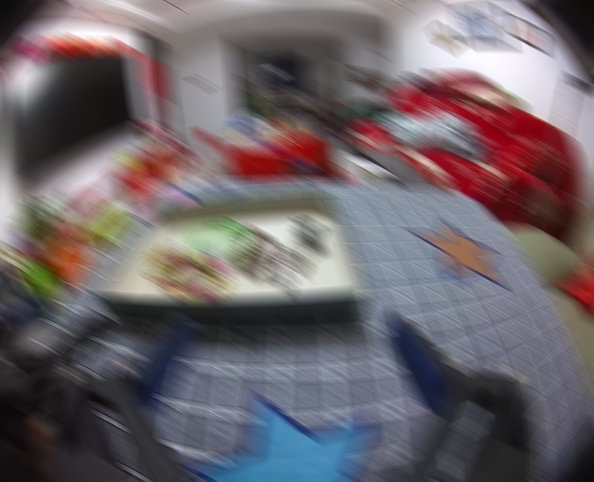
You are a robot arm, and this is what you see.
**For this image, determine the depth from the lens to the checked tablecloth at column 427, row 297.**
21.5 cm

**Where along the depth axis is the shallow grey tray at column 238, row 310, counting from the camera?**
19.2 cm

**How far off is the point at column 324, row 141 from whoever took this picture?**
85.7 cm

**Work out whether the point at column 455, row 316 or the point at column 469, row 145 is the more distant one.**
the point at column 469, row 145

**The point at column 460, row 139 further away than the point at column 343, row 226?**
yes

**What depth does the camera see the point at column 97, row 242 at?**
129.3 cm

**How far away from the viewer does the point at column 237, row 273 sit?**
25.6 cm

